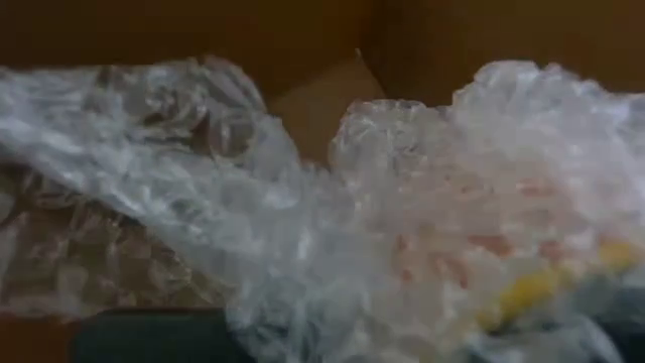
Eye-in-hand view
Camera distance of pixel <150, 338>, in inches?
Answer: 1.4 inches
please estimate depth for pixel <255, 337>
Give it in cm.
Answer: 3.4 centimeters
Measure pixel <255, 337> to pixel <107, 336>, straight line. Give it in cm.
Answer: 1.6 centimeters
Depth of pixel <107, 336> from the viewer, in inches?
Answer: 1.4 inches
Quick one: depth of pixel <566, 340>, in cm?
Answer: 3.5 centimeters
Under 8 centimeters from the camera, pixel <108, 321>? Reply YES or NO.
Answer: YES
